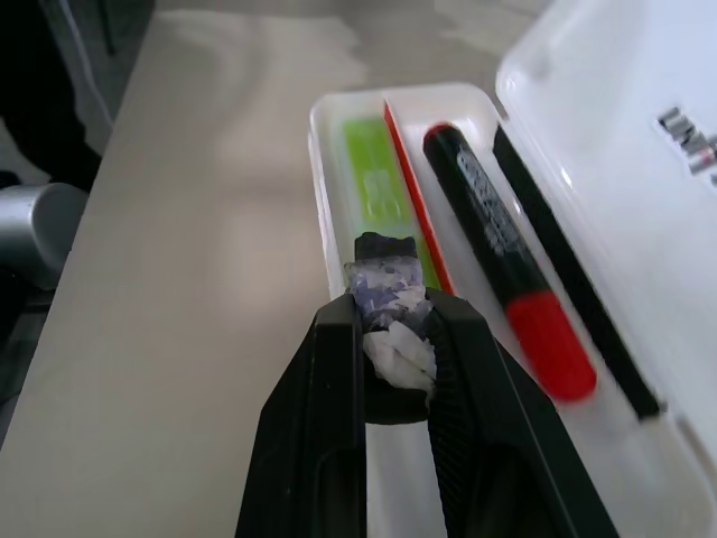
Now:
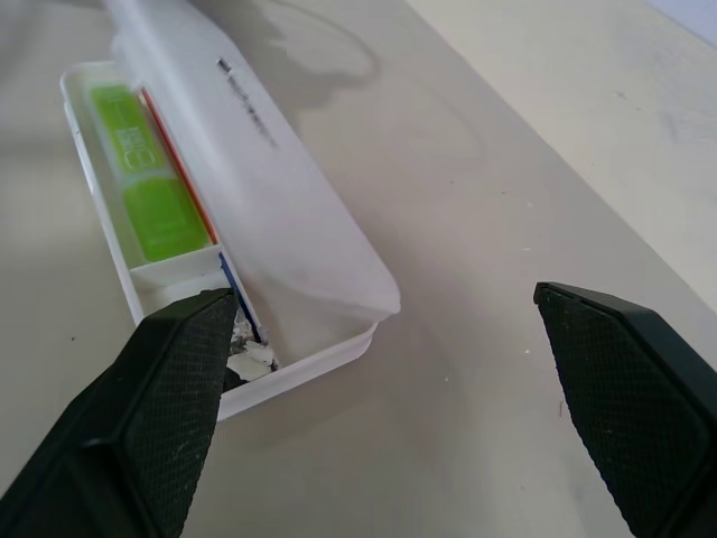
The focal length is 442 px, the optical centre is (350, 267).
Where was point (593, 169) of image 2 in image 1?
out of view
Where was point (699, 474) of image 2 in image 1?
on the gripper
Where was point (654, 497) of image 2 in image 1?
on the gripper
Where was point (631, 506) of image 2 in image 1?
on the gripper
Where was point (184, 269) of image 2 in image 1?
hidden
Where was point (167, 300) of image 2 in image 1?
hidden
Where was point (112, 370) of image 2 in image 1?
on the gripper
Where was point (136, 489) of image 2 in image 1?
on the gripper
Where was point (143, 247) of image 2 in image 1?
hidden
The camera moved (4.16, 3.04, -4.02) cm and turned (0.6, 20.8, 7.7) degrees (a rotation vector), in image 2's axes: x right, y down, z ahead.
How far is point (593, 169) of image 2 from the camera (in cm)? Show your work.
Same point in image 1: out of view, so can't triangulate
Depth by eye ≈ 29.2 cm
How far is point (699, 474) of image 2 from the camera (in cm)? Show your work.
Same point in image 1: it moves with the camera, so can't triangulate
Depth by eye ≈ 5.7 cm
